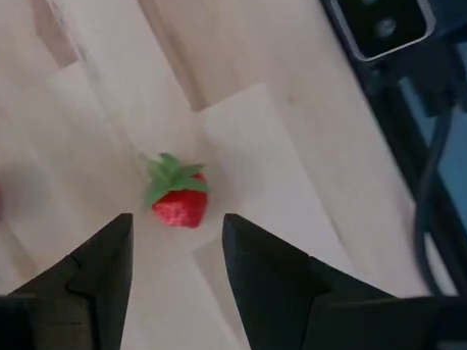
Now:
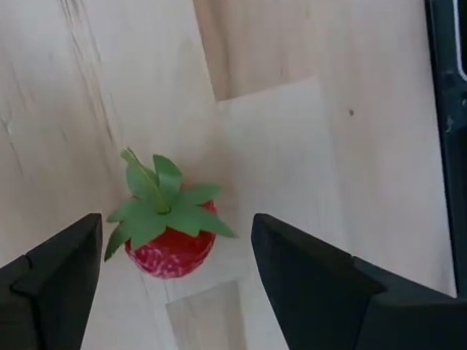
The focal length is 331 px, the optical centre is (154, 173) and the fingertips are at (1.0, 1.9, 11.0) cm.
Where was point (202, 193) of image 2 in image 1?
[192, 169]
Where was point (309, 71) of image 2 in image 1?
[254, 77]
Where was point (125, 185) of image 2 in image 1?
[148, 176]
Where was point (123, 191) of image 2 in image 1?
[147, 180]
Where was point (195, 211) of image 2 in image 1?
[190, 180]
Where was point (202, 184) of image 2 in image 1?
[193, 164]
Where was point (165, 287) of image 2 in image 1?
[188, 238]
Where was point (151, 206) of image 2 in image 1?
[162, 183]
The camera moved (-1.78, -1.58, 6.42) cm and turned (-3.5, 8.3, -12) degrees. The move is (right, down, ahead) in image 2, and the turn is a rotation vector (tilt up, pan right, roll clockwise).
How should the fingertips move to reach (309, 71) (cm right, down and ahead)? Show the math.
In image 1: (254, 77)
Lens distortion: small
Without the rotation = (254, 77) rotated by (3.5, -8.3, 12) degrees = (224, 76)
Disparity in x = 224 - 309 = -85 px
Pixels from centre = 224 - 154 = 70 px
Depth = (focal length * move right - pixels from centre * move ahead) / disparity = (331 * (-1.78) - 70 * 6.42) / (-85) = (-589.18 - 449.4) / (-85) = -1038.58 / (-85) = 12.2 cm
Right of the camera = (x - centre x) * depth / focal length = (309 - 154) * 12.2 / 331 = 5.7 cm
Down from the camera = (y - centre y) * depth / focal length = (71 - 173) * 12.2 / 331 = -3.8 cm
Offset = (right, down, depth) - fingertips = (5.7, -3.8, 12.2) - (1.0, 1.9, 11.0) = (4.7, -5.7, 1.2) cm
Is that point where the fingertips would close? no
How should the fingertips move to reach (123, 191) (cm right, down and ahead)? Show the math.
In image 1: (147, 180)
Lens distortion: small
Without the rotation = (147, 180) rotated by (3.5, -8.3, 12) degrees = (100, 153)
Disparity in y = 153 - 191 = -38 px
Pixels from centre = 153 - 173 = -20 px
Depth = (focal length * move down - pixels from centre * move ahead) / disparity = (331 * (-1.58) - (-20) * 6.42) / (-38) = (-522.98 - (-128.4)) / (-38) = -394.58 / (-38) = 10.4 cm
Right of the camera = (x - centre x) * depth / focal length = (123 - 154) * 10.4 / 331 = -1.0 cm
Down from the camera = (y - centre y) * depth / focal length = (191 - 173) * 10.4 / 331 = 0.6 cm
Offset = (right, down, depth) - fingertips = (-1.0, 0.6, 10.4) - (1.0, 1.9, 11.0) = (-2.0, -1.3, -0.6) cm
Is that point where the fingertips would close? maybe
